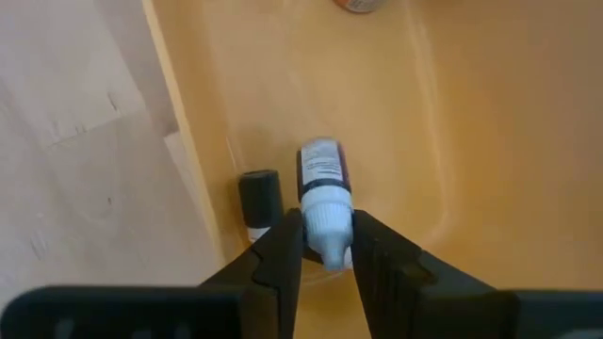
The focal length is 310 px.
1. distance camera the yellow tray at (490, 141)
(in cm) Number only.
15.3
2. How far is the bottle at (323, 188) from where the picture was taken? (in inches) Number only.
3.9
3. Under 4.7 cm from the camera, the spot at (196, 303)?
yep
